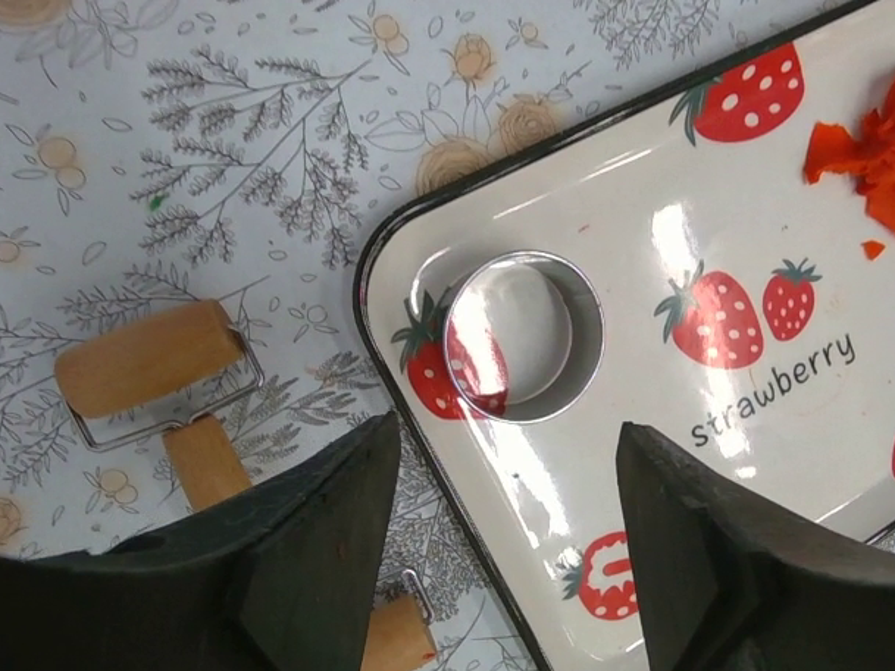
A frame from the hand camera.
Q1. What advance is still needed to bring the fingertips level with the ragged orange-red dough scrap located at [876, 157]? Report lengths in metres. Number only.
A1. 0.201

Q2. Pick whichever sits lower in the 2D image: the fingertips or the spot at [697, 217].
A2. the fingertips

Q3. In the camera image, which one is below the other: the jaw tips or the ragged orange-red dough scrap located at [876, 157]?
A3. the jaw tips

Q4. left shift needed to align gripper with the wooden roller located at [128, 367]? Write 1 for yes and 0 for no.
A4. 1

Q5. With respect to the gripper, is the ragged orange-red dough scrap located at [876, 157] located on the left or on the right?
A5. right

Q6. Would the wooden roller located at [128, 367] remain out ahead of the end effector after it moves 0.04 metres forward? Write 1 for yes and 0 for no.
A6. 1

